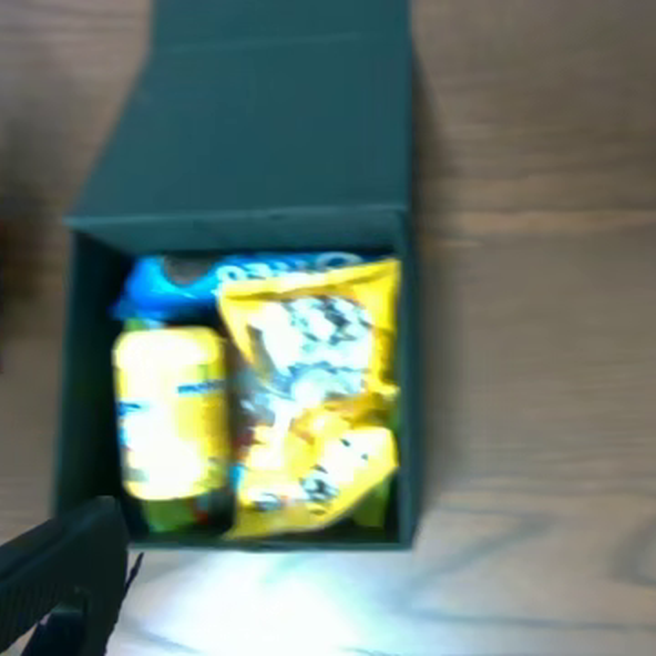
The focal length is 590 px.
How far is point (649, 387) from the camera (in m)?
0.38
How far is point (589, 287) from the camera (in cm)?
39.2
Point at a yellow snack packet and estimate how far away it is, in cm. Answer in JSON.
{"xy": [308, 319], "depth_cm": 34.1}
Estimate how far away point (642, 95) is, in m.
0.41
